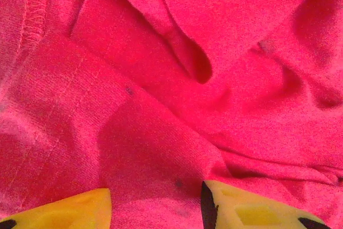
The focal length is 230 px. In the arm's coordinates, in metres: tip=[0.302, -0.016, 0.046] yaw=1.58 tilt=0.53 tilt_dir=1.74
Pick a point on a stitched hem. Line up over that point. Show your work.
Stitched hem: pixel (35, 1)
Going straight down, the gripper lands at: (152, 189)
Error right in the image ≈ -0.028 m
Error up in the image ≈ 0.073 m
Image right, in the arm's axes = (cos(yaw), sin(yaw)) = (cos(1.58), sin(1.58)) = (-0.009, 1.000)
Image up, in the arm's axes = (-sin(yaw), cos(yaw)) = (-1.000, -0.009)
Move = error right · image right + error up · image up = -0.028 · (-0.009, 1.000) + 0.073 · (-1.000, -0.009) = (-0.073, -0.029) m
New position = tip + move = (0.302, -0.016) + (-0.073, -0.029) = (0.229, -0.045) m
Length of the move = √((-0.073)² + (-0.029)²) = 0.079 m
Already lined up (within 0.02 m)? 0.079 ≥ 0.02, so no
